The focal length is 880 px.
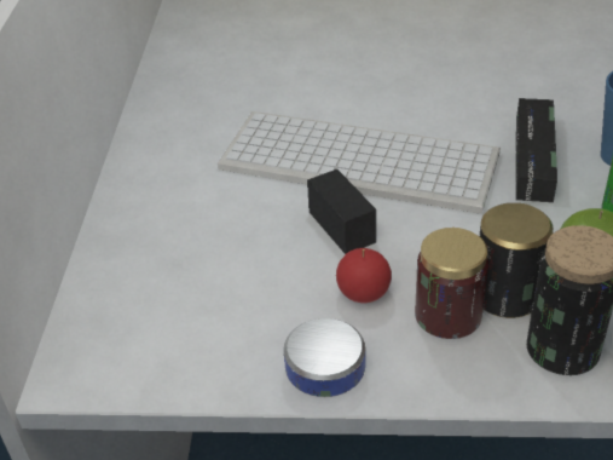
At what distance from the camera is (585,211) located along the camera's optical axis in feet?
3.27

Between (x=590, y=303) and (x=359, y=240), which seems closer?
(x=590, y=303)

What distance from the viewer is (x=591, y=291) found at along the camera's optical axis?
32.54 inches

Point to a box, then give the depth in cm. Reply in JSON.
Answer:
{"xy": [536, 150], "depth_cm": 114.3}

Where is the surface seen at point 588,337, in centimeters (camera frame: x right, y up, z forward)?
(27.5, -10.4, 86.9)

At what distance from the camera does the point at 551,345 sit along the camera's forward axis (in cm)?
88.8

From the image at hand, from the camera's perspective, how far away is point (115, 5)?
1.29 m

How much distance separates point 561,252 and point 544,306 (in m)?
0.06

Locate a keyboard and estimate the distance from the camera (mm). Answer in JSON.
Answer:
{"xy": [365, 160], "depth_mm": 1178}

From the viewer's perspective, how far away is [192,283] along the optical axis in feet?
3.42

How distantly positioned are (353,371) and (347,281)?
118mm

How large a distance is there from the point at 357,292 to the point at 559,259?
232mm

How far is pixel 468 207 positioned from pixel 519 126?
15.6 cm

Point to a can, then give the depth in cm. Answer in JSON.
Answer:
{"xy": [513, 257], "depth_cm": 91.3}

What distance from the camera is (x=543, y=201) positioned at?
3.678ft

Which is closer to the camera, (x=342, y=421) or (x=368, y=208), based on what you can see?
(x=342, y=421)

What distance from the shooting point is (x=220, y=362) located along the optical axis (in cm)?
94.8

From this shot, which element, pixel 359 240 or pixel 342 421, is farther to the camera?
pixel 359 240

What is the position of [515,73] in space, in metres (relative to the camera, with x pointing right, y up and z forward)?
(0.316, 0.237, 1.353)

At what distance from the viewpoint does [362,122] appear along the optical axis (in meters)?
1.27
